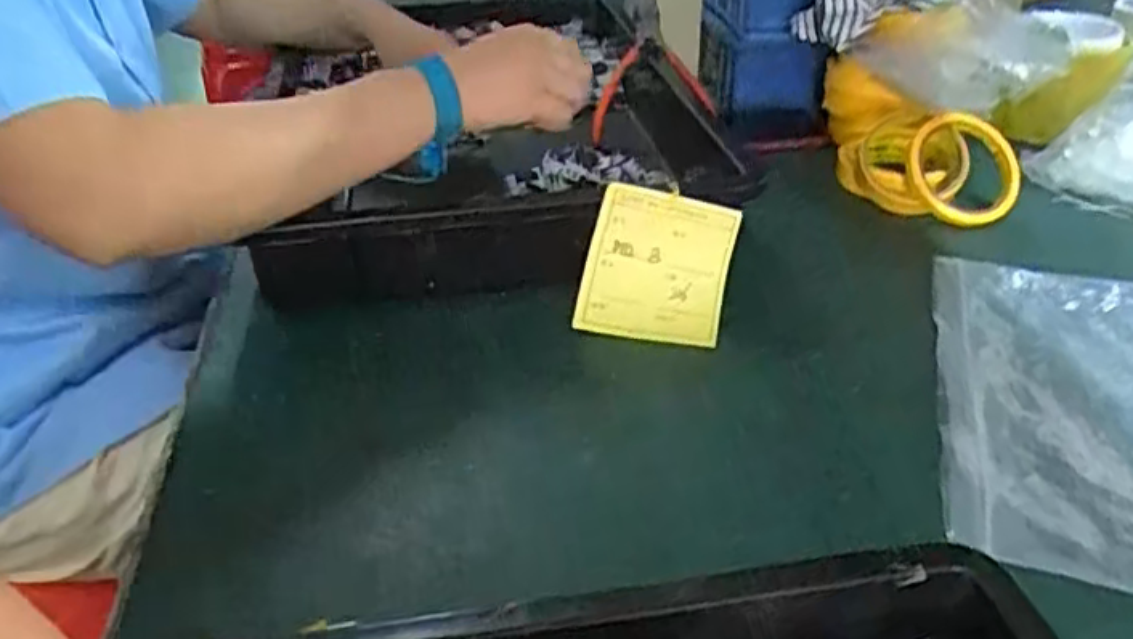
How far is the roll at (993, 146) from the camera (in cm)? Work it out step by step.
Opposite edges: (904, 169), (1020, 169)
Physical size: about 9.6 cm
Size in pixels = 1020 - 904 = 116 px
Focal length: about 920 px
Depth = focal length * physical size / size in pixels = 920 * 9.6 / 116 = 76.1 cm
